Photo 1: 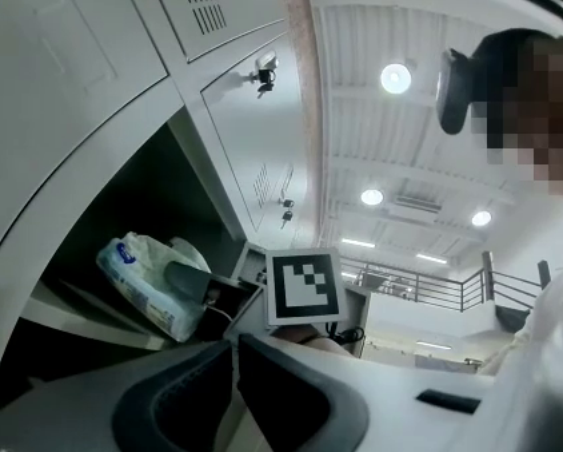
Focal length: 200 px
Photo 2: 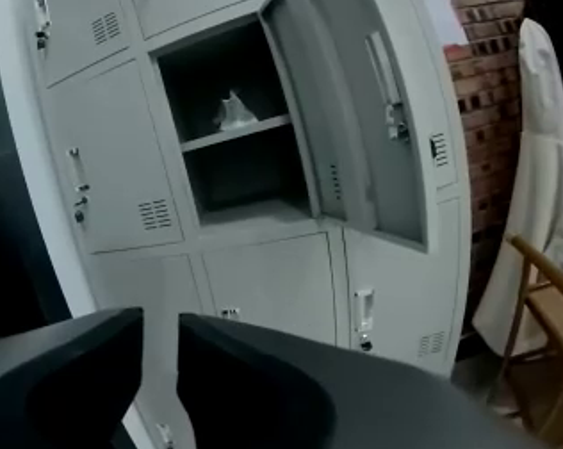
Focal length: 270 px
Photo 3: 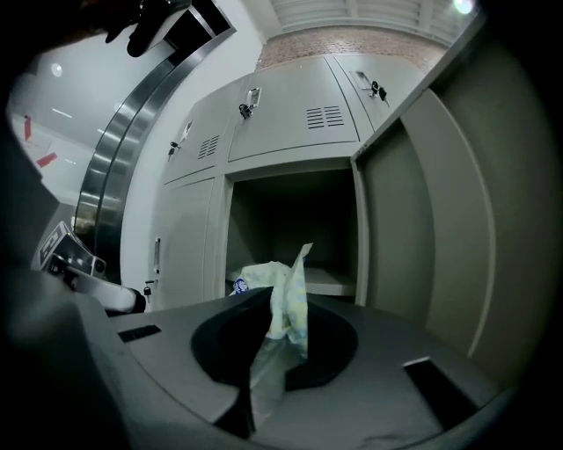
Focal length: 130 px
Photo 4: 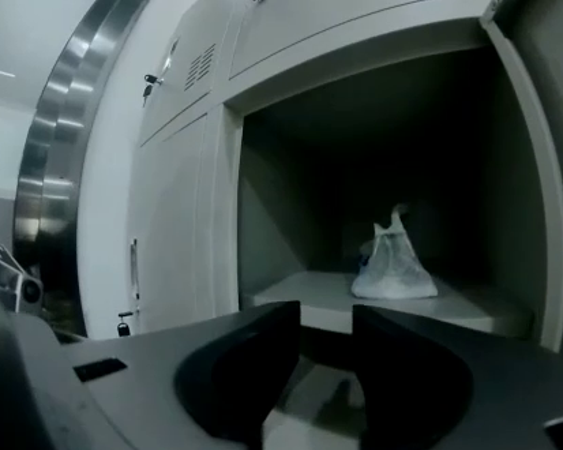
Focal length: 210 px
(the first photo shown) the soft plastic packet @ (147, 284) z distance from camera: 184 millimeters
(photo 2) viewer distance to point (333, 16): 333 millimeters
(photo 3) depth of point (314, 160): 207 millimeters
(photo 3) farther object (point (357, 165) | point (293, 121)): Point (293, 121)
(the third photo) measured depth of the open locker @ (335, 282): 236 millimeters
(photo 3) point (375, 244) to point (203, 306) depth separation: 91 millimeters
